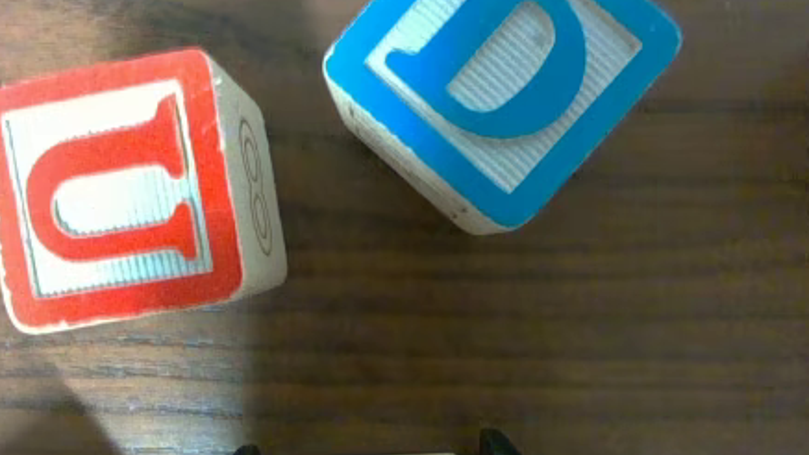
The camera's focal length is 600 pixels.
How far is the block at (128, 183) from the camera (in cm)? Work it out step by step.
True size ≈ 3.0 cm
Edge pixels: (107, 63), (152, 312)
Size in the image = √((152 - 107)² + (312 - 63)²) = 253 px
Depth = focal length · true size / size in the image = 600 · 3.0 / 253 = 7.1 cm
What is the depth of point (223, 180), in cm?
7.0
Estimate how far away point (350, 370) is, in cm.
10.1
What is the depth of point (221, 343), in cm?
10.2
